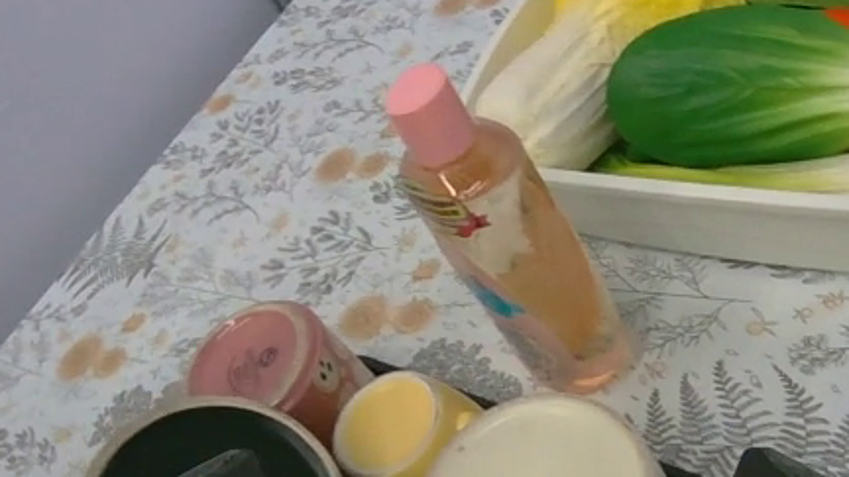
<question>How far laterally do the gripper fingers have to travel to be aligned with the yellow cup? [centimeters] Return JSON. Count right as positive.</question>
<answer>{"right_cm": -4.6}</answer>
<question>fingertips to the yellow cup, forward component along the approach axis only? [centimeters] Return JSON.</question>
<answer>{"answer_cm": 13.9}</answer>
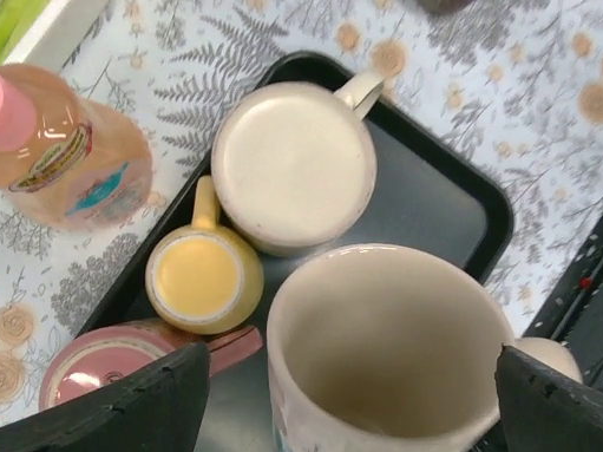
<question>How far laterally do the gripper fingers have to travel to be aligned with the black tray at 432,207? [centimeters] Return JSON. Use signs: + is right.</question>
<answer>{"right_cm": 6.8}</answer>
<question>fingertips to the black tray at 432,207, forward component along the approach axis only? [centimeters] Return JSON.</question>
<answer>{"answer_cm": 25.7}</answer>
